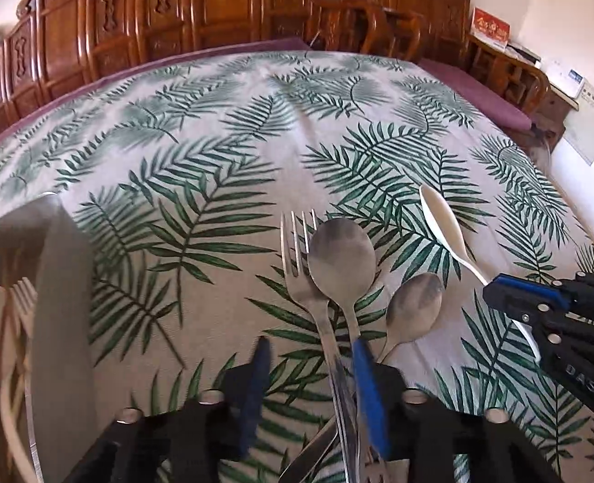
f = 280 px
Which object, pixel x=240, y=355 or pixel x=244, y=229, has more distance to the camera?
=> Pixel x=244, y=229
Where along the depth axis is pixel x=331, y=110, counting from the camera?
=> ~29.5 cm
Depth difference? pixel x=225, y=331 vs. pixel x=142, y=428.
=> ~8.2 cm
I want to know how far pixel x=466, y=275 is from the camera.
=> ~17.0 cm
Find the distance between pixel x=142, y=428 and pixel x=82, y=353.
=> ~9.5 cm
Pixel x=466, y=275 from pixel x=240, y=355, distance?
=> ~15.6 cm
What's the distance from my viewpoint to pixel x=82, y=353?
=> ~11.4 cm
